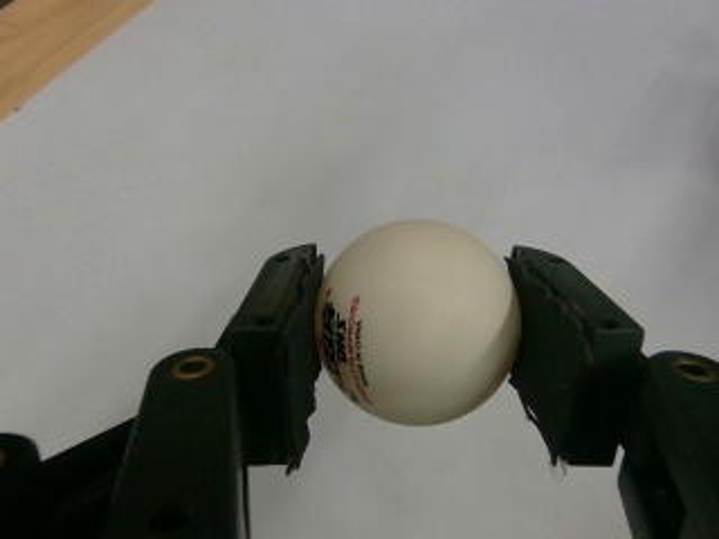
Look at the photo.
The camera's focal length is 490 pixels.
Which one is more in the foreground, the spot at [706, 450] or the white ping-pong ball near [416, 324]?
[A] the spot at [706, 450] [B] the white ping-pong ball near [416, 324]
[A] the spot at [706, 450]
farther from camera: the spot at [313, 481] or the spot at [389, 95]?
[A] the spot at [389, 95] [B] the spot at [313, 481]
[A] the spot at [389, 95]
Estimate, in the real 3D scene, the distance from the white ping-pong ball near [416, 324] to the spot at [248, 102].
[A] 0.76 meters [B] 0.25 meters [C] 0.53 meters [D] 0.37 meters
[B] 0.25 meters
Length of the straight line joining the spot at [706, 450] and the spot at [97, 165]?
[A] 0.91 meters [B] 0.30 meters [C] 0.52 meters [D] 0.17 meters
[B] 0.30 meters
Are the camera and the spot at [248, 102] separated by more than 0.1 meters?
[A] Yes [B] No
[A] Yes
